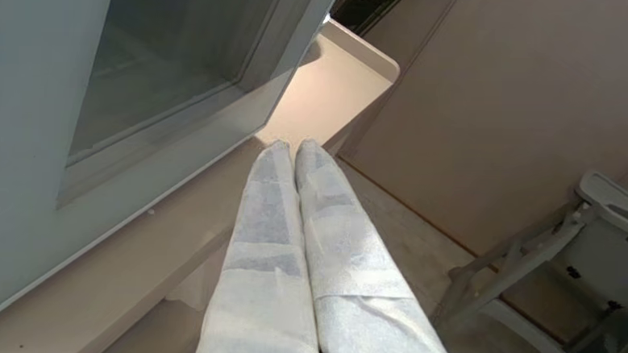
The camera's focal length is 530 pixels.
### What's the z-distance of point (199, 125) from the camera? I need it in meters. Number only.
0.397

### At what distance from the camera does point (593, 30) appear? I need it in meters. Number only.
1.909

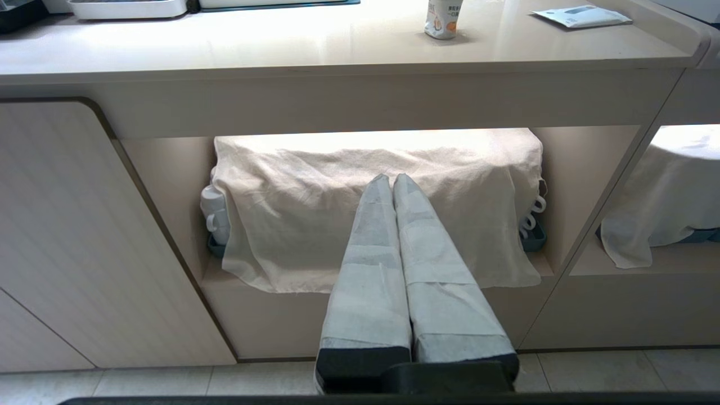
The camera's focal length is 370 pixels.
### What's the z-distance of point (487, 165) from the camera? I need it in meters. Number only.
0.780

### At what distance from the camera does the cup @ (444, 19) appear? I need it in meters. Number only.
0.527

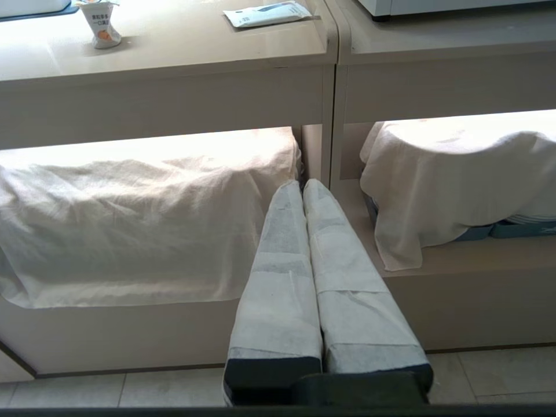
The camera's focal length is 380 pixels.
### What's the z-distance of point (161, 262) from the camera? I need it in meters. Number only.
0.840

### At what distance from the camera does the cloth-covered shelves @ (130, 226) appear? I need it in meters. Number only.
0.810

